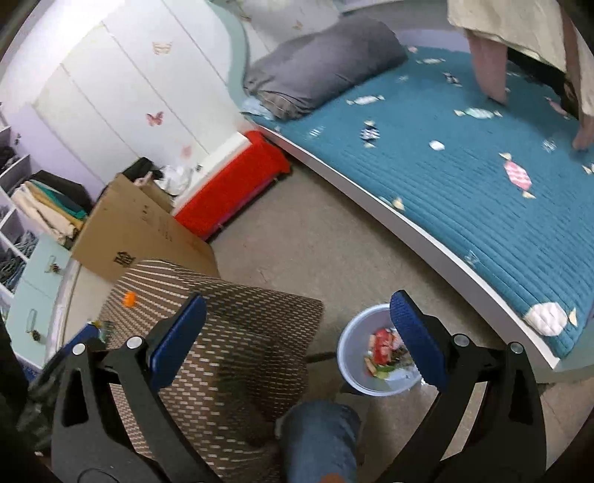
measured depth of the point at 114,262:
899 mm
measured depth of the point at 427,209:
459 mm
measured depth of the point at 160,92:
1121 mm
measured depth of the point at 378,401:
601 mm
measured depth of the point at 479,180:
417 mm
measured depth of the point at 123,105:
1031 mm
